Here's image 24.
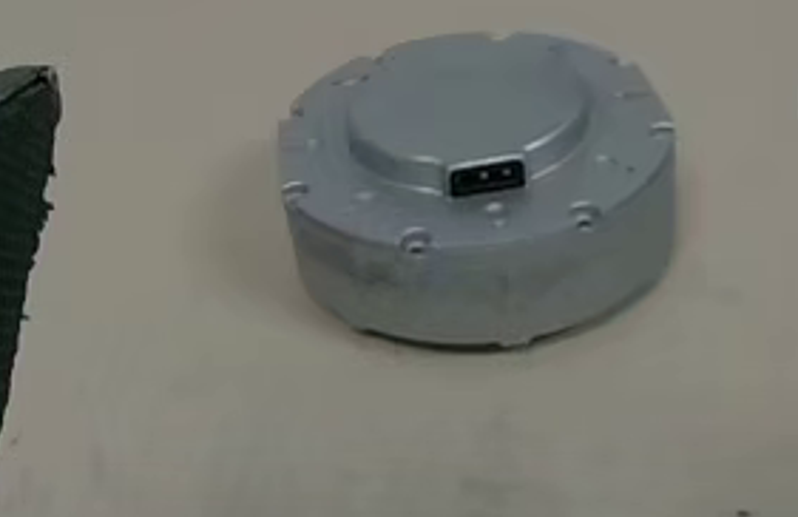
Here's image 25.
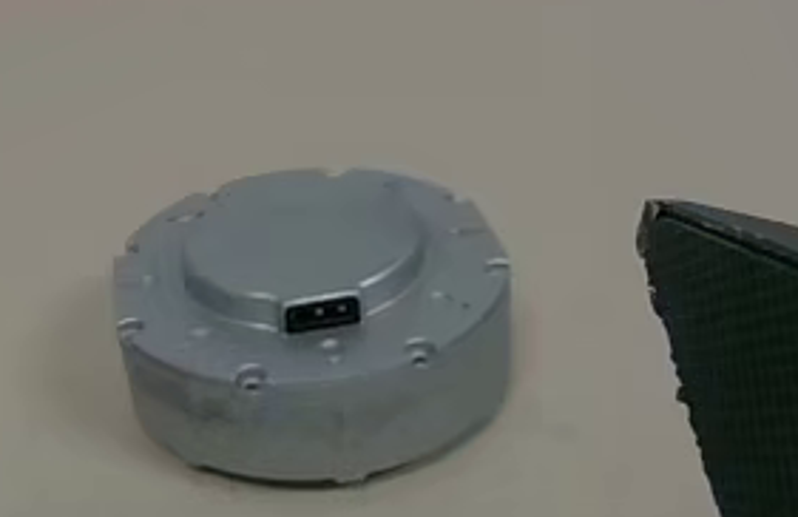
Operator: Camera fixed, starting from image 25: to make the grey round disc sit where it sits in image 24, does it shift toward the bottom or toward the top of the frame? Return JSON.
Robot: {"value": "toward the top"}
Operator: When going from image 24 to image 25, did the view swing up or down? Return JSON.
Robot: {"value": "up"}
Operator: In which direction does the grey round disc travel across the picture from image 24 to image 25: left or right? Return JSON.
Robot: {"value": "left"}
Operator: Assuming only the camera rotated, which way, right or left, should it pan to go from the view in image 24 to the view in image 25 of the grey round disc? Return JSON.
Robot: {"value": "right"}
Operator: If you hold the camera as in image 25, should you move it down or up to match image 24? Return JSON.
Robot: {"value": "down"}
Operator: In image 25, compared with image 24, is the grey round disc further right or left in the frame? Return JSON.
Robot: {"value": "left"}
